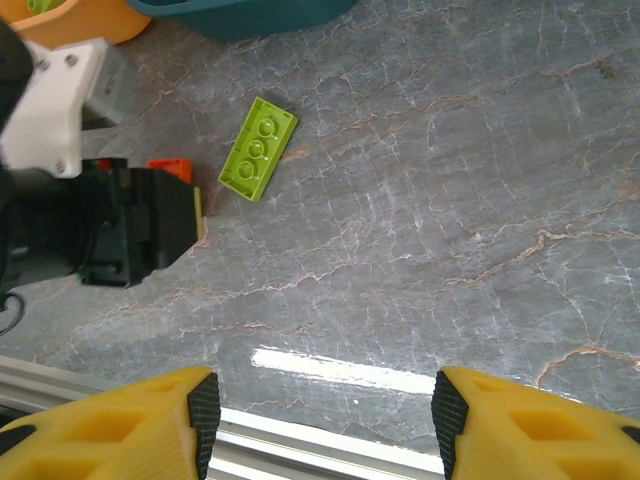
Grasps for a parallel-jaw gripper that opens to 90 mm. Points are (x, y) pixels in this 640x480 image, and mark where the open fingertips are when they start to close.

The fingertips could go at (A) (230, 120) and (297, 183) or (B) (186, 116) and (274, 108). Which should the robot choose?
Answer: A

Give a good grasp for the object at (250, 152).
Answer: [[233, 135], [292, 169]]

